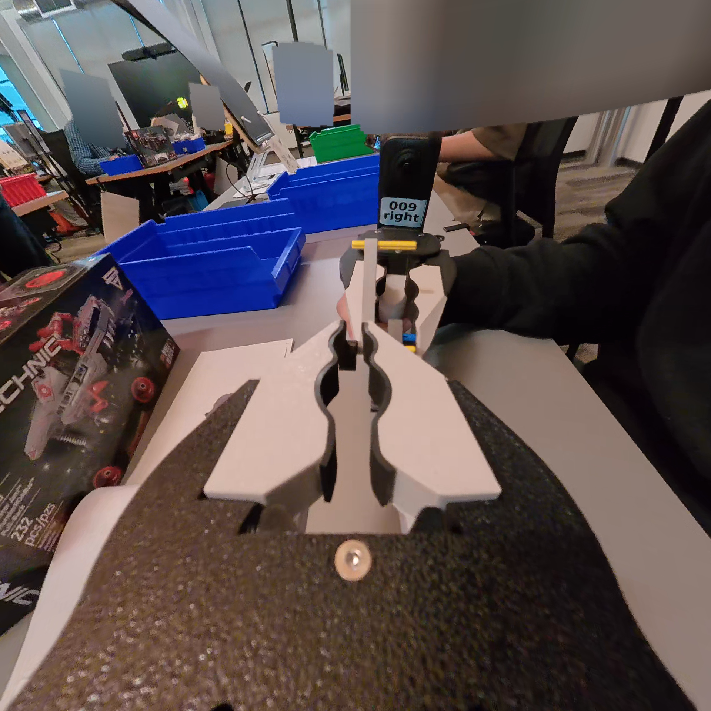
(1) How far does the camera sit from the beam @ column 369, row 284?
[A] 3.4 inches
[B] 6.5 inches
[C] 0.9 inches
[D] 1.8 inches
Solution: B
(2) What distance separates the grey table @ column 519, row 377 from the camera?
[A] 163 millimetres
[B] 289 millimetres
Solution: B
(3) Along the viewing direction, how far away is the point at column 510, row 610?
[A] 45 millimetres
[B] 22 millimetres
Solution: A
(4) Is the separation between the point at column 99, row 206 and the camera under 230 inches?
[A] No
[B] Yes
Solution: B
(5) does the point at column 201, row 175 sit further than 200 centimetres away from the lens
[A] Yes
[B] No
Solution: A
